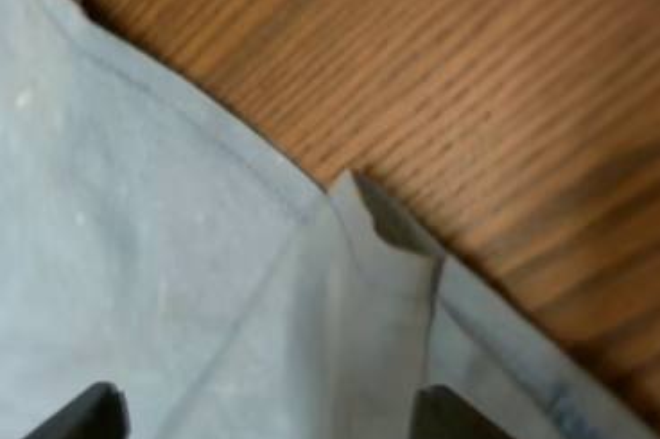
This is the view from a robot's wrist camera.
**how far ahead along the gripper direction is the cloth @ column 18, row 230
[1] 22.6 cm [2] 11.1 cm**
2

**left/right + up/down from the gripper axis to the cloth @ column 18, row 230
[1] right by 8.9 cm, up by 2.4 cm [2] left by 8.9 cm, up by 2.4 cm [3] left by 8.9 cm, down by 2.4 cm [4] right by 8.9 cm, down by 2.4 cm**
3

